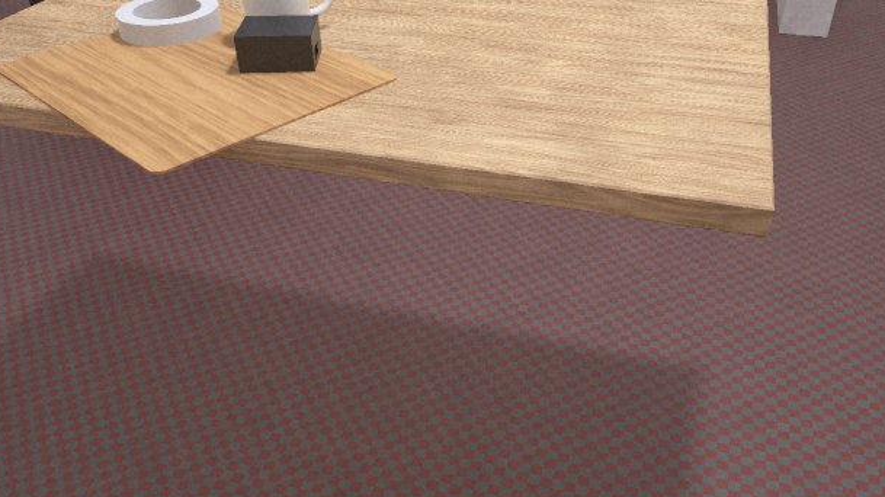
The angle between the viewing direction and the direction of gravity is 55 deg.
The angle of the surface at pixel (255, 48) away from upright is 0 deg.
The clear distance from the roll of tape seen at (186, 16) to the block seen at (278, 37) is 0.073 m.
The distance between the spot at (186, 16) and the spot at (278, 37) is 0.161 m.
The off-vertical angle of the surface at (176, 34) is 0 deg.
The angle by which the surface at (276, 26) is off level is 0 deg.
